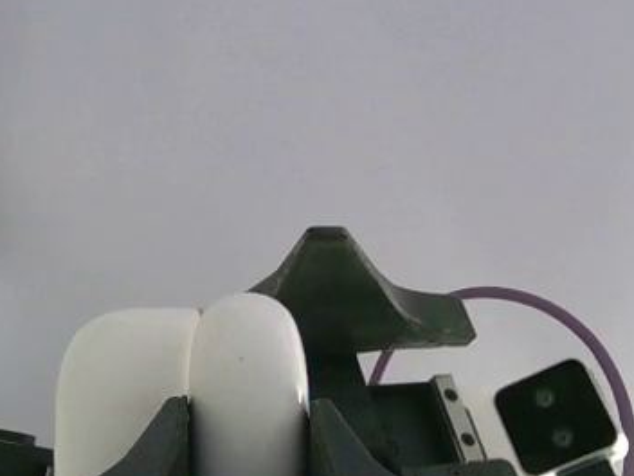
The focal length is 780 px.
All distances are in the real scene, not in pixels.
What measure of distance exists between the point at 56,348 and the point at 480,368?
1.652 feet

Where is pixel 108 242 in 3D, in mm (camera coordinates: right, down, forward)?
(-230, 6, 842)

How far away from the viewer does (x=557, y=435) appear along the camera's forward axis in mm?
322

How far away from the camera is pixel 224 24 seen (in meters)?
0.78

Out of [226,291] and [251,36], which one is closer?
[251,36]

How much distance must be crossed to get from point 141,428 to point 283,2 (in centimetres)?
67.8

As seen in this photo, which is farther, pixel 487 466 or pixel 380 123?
pixel 380 123

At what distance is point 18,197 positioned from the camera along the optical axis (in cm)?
81.4

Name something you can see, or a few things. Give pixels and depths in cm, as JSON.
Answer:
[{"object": "white charging case", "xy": [218, 372], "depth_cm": 13.9}]

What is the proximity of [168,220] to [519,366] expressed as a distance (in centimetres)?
45.2

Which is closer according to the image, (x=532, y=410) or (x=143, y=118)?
(x=532, y=410)

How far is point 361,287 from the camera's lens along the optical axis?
26.0 centimetres

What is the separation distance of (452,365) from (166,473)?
2.819 feet

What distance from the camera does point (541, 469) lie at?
317mm

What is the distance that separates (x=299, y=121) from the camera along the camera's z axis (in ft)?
2.68

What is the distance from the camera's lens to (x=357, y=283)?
0.26m

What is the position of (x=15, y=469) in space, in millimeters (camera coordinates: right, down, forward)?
(-222, 170, 542)

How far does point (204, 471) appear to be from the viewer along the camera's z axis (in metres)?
0.14
